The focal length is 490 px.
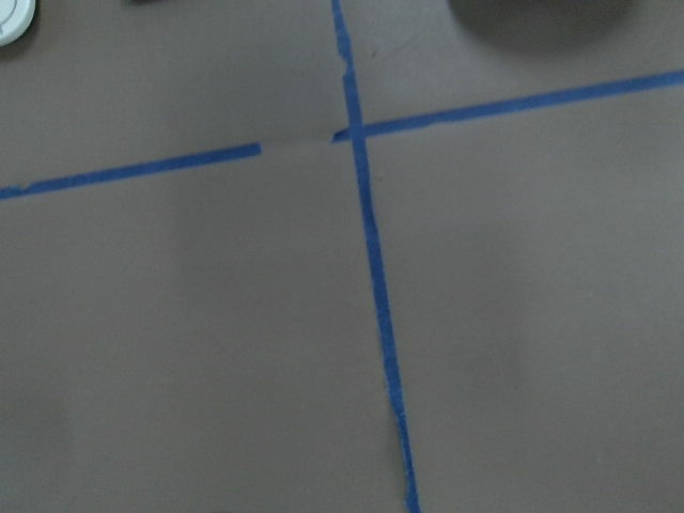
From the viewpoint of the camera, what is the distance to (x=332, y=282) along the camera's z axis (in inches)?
13.74

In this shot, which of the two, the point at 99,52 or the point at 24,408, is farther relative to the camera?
the point at 99,52

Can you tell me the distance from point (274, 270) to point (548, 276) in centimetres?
18.9

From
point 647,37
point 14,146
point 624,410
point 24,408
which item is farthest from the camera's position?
point 14,146

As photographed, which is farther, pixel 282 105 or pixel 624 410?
pixel 282 105

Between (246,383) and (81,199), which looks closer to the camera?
(246,383)

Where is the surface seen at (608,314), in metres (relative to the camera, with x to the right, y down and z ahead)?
(0.175, 0.040, 0.326)

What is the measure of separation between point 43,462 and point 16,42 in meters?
0.331

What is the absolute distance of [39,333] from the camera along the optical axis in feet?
1.216

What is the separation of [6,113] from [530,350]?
437 mm

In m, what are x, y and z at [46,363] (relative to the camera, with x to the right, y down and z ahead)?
(-0.221, 0.081, 0.368)

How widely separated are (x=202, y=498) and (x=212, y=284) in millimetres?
148

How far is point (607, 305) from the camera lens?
327 mm

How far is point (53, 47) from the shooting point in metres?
0.396

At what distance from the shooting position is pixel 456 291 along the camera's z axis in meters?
0.339

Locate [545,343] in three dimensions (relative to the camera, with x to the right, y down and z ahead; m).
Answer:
(0.134, 0.059, 0.328)

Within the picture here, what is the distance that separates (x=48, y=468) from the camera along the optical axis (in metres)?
0.358

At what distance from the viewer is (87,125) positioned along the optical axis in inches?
15.14

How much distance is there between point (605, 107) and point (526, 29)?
79 millimetres

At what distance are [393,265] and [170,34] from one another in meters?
0.250

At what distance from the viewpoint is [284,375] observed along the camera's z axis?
346mm

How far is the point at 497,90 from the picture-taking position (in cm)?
35.1

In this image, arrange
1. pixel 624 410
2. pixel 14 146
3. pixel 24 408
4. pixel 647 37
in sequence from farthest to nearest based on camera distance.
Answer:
pixel 14 146, pixel 24 408, pixel 647 37, pixel 624 410
